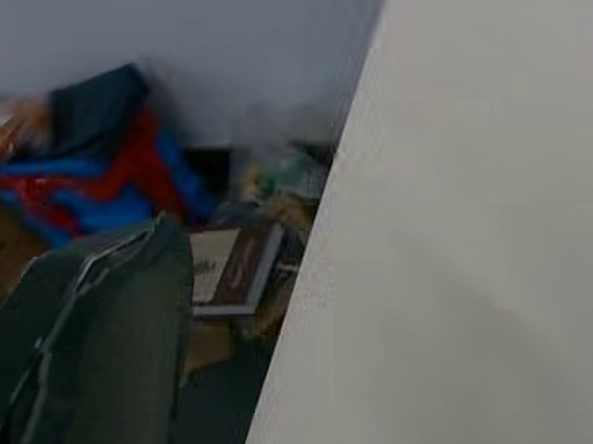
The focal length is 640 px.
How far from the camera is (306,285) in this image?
0.219 meters

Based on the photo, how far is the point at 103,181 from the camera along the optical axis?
990mm

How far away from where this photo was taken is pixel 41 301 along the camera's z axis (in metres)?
0.068

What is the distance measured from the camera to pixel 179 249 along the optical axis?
9.4 centimetres

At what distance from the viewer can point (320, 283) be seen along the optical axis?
21.6cm

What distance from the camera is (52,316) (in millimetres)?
65

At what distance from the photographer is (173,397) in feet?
0.279

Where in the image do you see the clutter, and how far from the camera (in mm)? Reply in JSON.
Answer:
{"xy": [43, 161], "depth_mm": 1001}

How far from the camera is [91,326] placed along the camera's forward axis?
6.4cm
